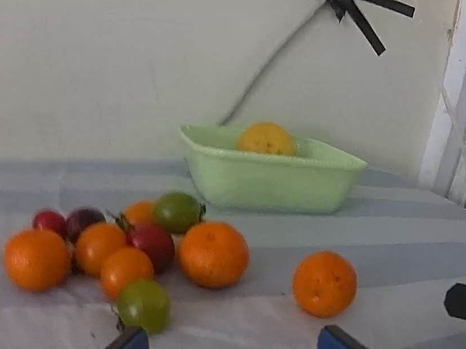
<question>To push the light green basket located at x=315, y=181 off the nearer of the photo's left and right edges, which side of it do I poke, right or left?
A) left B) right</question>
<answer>A</answer>
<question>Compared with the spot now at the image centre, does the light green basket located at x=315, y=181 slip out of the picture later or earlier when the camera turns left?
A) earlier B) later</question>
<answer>A</answer>
